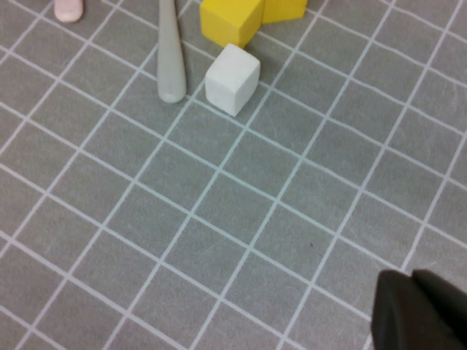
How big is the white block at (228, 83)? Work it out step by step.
Physical size ≈ 4.6 cm
Edges: (214, 105), (249, 54)
Size in pixels = √((249 − 214)² + (105 − 54)²) = 62 px
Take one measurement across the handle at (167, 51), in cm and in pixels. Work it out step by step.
Physical size ≈ 1.8 cm
Edges: (157, 51), (181, 51)
Size in pixels = 181 − 157 = 24 px
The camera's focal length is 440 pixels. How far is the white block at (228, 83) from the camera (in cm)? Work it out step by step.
Distance = focal length × physical size ÷ size in pixels = 440 × 4.6 ÷ 62 = 32.6 cm
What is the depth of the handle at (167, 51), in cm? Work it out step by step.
Distance = focal length × physical size ÷ size in pixels = 440 × 1.8 ÷ 24 = 33.0 cm
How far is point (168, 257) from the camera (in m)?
0.305
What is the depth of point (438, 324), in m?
0.089
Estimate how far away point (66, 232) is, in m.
0.309
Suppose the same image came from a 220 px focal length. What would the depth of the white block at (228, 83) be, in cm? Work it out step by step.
Distance = focal length × physical size ÷ size in pixels = 220 × 4.6 ÷ 62 = 16.3 cm
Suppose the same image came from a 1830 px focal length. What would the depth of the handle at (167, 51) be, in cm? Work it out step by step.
Distance = focal length × physical size ÷ size in pixels = 1830 × 1.8 ÷ 24 = 137.2 cm
